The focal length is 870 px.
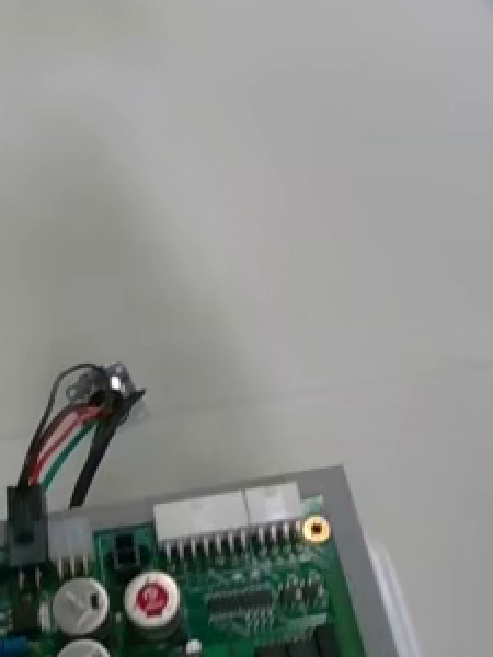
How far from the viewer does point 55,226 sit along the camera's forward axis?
588 mm

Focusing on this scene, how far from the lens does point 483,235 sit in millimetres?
583

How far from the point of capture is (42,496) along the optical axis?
0.948 feet

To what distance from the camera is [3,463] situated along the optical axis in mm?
474

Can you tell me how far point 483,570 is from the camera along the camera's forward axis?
17.27 inches

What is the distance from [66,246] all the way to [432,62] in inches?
12.85

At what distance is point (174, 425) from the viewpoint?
0.490 m

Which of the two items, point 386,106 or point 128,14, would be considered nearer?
point 386,106

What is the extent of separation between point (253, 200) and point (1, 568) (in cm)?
37.5

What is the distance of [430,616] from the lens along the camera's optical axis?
0.423 metres

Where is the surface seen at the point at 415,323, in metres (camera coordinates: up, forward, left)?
(0.003, 0.537, -0.101)

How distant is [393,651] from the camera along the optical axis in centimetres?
26.7

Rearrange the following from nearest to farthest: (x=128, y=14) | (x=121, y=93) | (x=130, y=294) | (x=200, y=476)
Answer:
1. (x=200, y=476)
2. (x=130, y=294)
3. (x=121, y=93)
4. (x=128, y=14)

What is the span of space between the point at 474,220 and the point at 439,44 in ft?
0.632

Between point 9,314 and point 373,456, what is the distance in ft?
0.795

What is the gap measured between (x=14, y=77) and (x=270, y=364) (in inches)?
13.66

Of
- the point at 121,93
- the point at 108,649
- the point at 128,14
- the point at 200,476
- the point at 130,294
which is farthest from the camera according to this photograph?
the point at 128,14

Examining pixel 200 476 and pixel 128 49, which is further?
pixel 128 49

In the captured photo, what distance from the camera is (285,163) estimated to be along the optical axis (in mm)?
625

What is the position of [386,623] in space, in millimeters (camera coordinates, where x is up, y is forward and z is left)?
(-94, 272, -44)

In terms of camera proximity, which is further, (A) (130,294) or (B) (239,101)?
(B) (239,101)

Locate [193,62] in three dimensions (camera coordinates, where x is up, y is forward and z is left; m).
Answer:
(0.211, 0.699, 0.043)

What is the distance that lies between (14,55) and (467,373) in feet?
1.480
